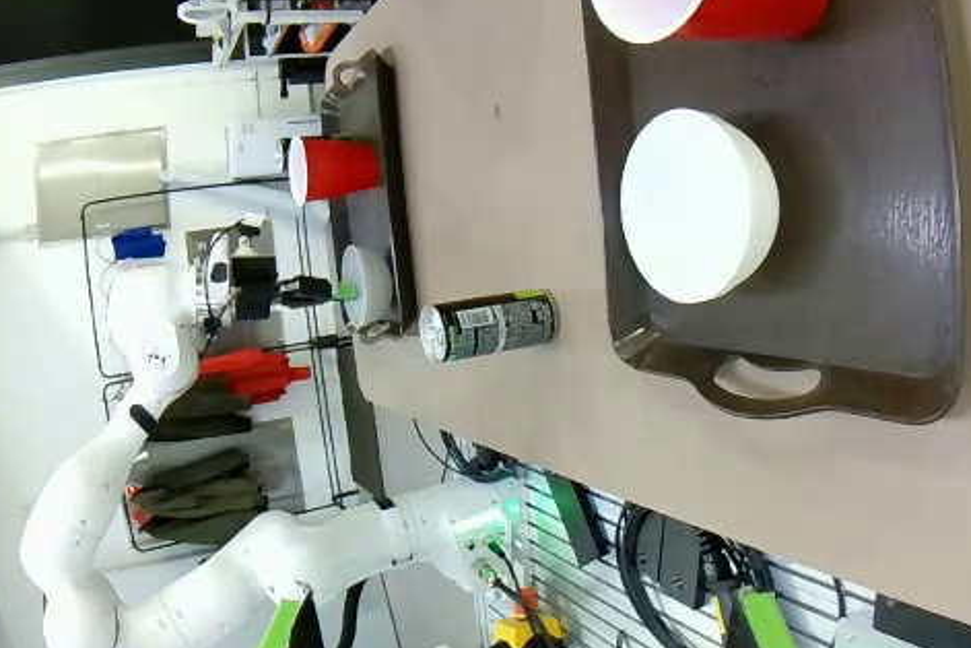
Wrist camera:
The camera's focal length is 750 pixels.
The can @ (475,327) less wide than 70 millimetres?
=> Yes.
what depth is the can @ (475,327) at
=> About 626 millimetres.
Longest side of the can @ (475,327) — how long?
=> About 123 millimetres.
What's the z-distance of the white bowl @ (699,197) from the camera?
=> About 400 millimetres.
